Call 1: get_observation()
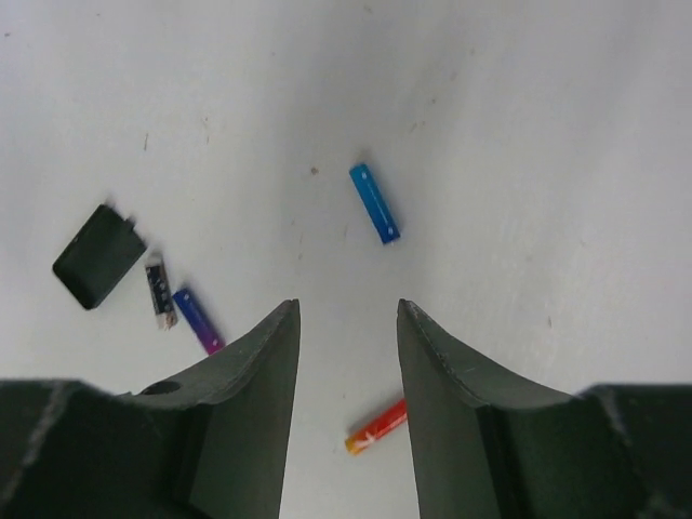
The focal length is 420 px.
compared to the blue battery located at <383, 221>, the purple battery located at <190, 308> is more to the left in this shot.
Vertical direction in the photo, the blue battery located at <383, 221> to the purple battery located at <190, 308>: down.
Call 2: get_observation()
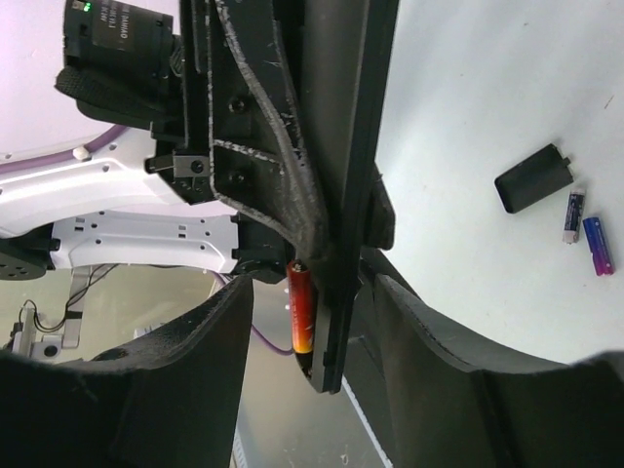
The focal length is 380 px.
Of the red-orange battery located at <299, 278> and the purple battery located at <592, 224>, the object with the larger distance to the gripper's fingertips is the purple battery.
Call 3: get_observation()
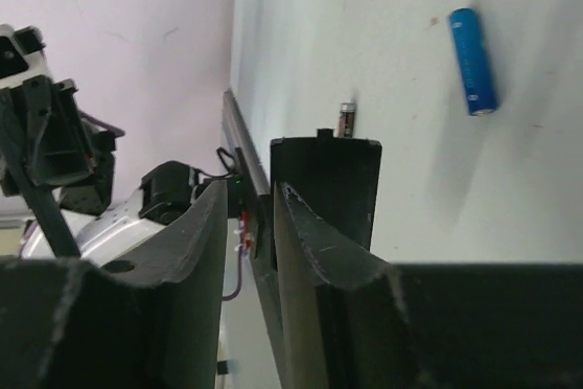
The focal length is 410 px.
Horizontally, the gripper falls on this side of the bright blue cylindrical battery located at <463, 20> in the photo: left
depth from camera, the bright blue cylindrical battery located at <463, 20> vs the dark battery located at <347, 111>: closer
